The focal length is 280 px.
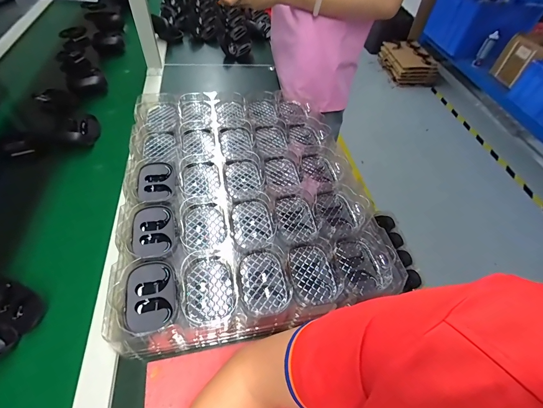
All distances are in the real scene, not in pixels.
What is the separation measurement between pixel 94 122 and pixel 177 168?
285mm

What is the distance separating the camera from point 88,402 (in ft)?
1.10

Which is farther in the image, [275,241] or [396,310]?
[275,241]

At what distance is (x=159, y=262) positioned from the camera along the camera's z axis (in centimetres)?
38.0

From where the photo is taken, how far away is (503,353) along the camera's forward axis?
147 mm

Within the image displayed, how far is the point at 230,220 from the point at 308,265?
14.2cm

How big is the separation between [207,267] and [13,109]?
0.82m

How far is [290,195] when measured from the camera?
1.608 ft

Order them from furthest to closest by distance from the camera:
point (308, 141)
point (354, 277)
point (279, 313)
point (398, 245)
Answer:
1. point (398, 245)
2. point (308, 141)
3. point (354, 277)
4. point (279, 313)

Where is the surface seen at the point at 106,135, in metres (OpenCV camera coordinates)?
(-0.390, -0.163, 0.664)

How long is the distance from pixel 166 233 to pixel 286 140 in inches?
12.08

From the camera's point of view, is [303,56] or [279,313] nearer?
[279,313]

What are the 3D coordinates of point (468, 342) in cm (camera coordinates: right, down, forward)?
(11.1, 7.8, 15.8)

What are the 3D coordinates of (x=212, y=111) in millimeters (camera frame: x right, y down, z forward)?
(-129, -201, 611)

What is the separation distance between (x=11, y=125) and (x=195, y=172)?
26.39 inches

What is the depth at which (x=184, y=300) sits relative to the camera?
36.3 centimetres

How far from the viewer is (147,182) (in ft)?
1.53

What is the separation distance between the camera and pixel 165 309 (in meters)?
0.35

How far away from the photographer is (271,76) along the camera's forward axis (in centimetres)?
84.7

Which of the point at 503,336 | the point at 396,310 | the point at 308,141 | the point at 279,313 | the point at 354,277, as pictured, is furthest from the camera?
the point at 308,141

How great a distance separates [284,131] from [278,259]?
293mm

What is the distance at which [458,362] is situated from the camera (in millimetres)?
157

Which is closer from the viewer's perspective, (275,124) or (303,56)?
(275,124)
